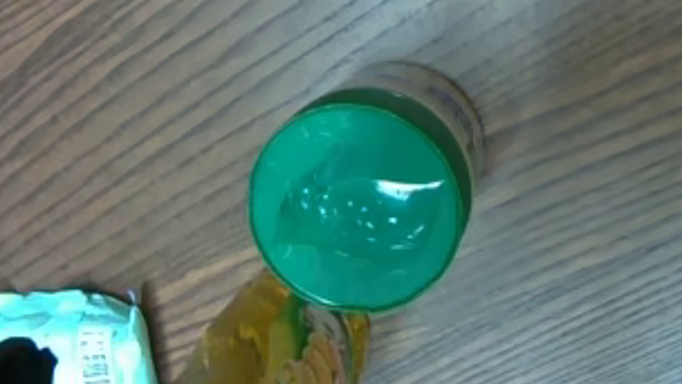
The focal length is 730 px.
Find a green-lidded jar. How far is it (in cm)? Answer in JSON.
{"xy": [369, 165], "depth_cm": 20.9}
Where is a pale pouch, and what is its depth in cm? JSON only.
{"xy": [90, 328], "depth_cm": 30.8}
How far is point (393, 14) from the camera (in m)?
0.284
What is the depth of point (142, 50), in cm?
30.0
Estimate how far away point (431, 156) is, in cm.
20.6
